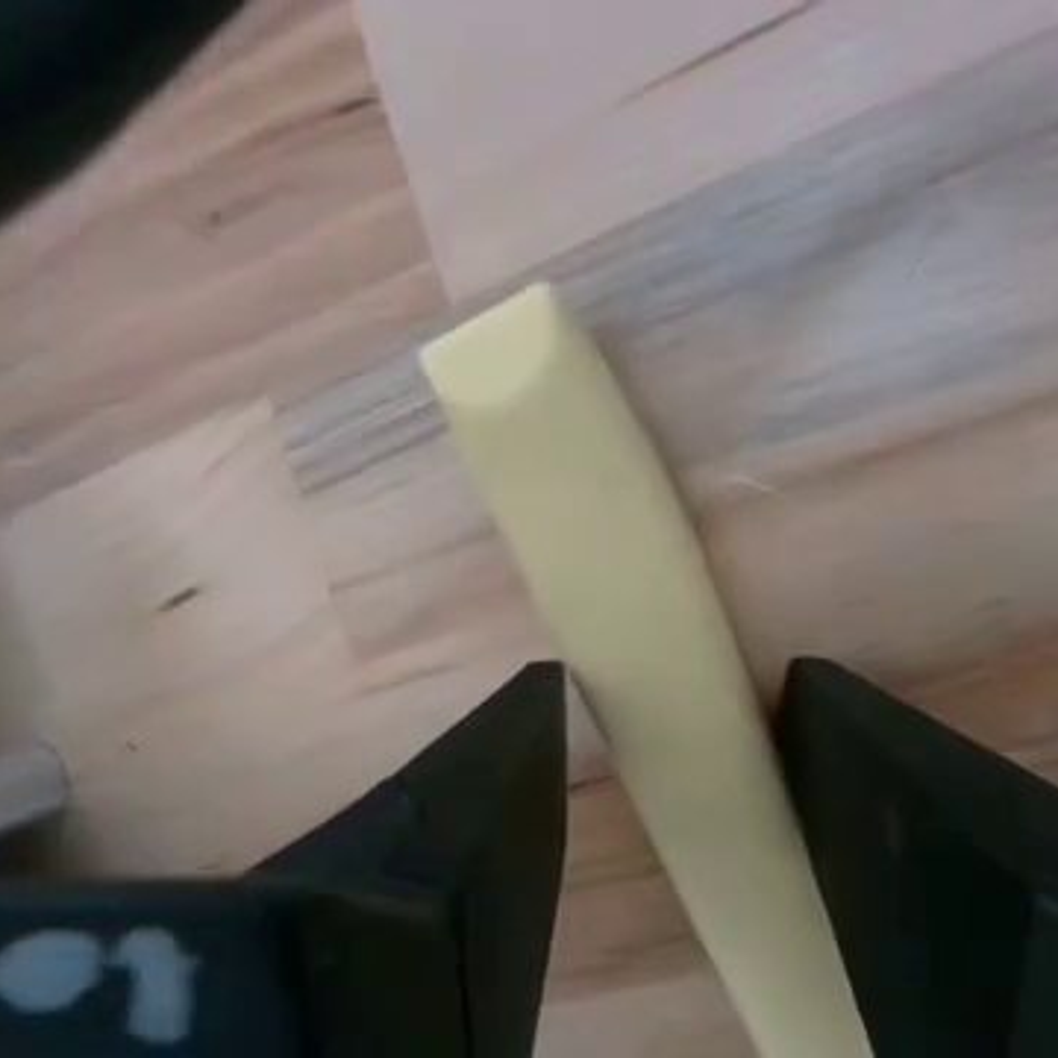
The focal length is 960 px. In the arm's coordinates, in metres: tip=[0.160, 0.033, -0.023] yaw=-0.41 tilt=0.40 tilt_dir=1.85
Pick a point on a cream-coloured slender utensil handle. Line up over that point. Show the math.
Cream-coloured slender utensil handle: at (612, 559)
Spot straight below the gripper: (690, 705)
Offset right in the image ≈ -0.008 m
Offset up in the image ≈ 0.017 m
Image right, in the arm's axes = (cos(yaw), sin(yaw)) = (cos(-0.41), sin(-0.41)) = (0.917, -0.399)
Image up, in the arm's axes = (-sin(yaw), cos(yaw)) = (0.399, 0.917)
Move = offset right × image right + offset up × image up = -0.008 × (0.917, -0.399) + 0.017 × (0.399, 0.917) = (-0.001, 0.019) m
Goal = tip + move = (0.160, 0.033) + (-0.001, 0.019) = (0.159, 0.052) m
Distance to move = √((-0.001)² + 0.019²) = 0.019 m
Lined up already (within 0.02 m)? 0.019 < 0.02, so yes
